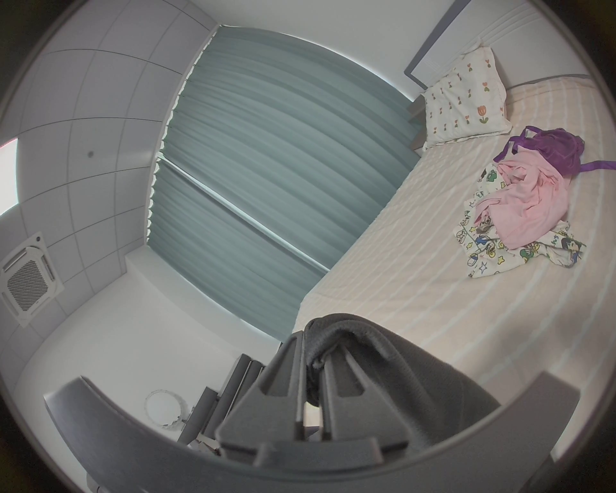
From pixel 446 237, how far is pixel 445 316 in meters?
0.27

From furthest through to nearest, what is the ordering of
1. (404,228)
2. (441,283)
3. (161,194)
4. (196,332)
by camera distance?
(196,332) > (161,194) > (404,228) > (441,283)

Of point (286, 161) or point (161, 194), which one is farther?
point (161, 194)

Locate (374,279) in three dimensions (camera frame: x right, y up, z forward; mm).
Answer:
(306, -146, 720)

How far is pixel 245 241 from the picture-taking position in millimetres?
1810

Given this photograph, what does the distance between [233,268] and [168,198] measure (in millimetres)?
1304

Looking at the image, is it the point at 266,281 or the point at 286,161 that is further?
the point at 266,281

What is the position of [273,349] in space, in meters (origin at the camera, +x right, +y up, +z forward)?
(-0.524, -1.563, 2.271)

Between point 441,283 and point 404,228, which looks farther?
point 404,228

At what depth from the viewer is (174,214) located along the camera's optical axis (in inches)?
72.43

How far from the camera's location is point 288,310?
2140 mm

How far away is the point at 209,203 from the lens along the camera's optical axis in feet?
5.56

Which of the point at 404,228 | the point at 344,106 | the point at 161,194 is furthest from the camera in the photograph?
the point at 161,194

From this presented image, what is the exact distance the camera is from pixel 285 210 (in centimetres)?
159.1

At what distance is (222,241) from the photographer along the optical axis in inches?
73.50

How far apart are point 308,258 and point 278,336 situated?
1.54m

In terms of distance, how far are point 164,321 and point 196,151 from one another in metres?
2.29

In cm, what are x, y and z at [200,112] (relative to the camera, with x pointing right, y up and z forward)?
(-115.0, 143.7, 128.0)

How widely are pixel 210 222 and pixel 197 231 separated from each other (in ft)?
0.95

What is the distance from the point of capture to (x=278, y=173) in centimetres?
145.7

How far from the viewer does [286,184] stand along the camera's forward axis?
1488 mm

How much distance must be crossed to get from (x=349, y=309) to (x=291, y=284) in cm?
126.5

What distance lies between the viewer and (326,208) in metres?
1.52
